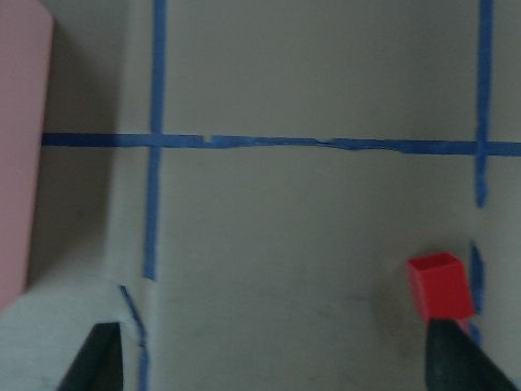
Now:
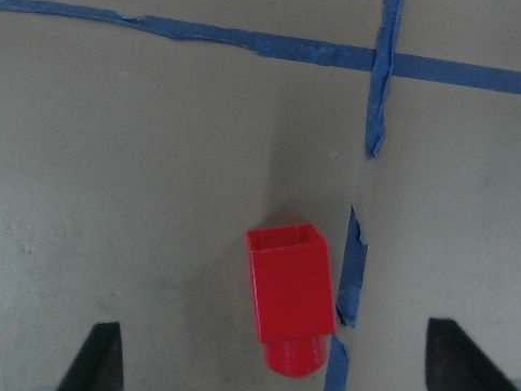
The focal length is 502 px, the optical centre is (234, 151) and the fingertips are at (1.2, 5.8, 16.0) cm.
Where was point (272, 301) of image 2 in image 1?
[433, 300]
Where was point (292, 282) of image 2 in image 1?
[444, 288]
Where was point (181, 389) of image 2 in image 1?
[375, 362]
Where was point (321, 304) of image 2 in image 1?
[463, 299]
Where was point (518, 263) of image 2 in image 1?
out of view
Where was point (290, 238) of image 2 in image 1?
[436, 261]
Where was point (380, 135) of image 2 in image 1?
[484, 193]
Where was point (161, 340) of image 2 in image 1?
[360, 332]
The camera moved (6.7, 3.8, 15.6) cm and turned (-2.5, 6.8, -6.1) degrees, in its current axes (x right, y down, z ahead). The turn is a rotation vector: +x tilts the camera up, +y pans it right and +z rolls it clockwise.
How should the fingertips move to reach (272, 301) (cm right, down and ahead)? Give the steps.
In image 1: (433, 300)
Lens distortion: small
Corrected for the turn = (433, 300) rotated by (2.5, -6.8, 6.1) degrees = (350, 288)
Parallax in x = 350 - 272 = 78 px
Pixels from centre = 350 - 234 = 116 px
Depth = (focal length * move right - pixels from centre * move ahead) / parallax = (502 * 6.7 - 116 * 15.6) / 78 = (3363.4 - 1809.6) / 78 = 1553.8 / 78 = 19.9 cm
Right of the camera = (x - centre x) * depth / focal length = (272 - 234) * 19.9 / 502 = 1.5 cm
Down from the camera = (y - centre y) * depth / focal length = (301 - 151) * 19.9 / 502 = 5.9 cm
Offset = (right, down, depth) - fingertips = (1.5, 5.9, 19.9) - (1.2, 5.8, 16.0) = (0.3, 0.1, 3.9) cm
Between the fingers? no
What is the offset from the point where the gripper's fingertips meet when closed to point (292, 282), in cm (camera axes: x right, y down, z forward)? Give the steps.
In image 1: (444, 288)
Lens distortion: small
Corrected for the turn = (444, 288) rotated by (2.5, -6.8, 6.1) degrees = (362, 277)
Parallax in x = 362 - 292 = 70 px
Pixels from centre = 362 - 234 = 128 px
Depth = (focal length * move right - pixels from centre * move ahead) / parallax = (502 * 6.7 - 128 * 15.6) / 70 = (3363.4 - 1996.8) / 70 = 1366.6 / 70 = 19.5 cm
Right of the camera = (x - centre x) * depth / focal length = (292 - 234) * 19.5 / 502 = 2.3 cm
Down from the camera = (y - centre y) * depth / focal length = (282 - 151) * 19.5 / 502 = 5.1 cm
Offset = (right, down, depth) - fingertips = (2.3, 5.1, 19.5) - (1.2, 5.8, 16.0) = (1.1, -0.7, 3.5) cm
Between the fingers? no
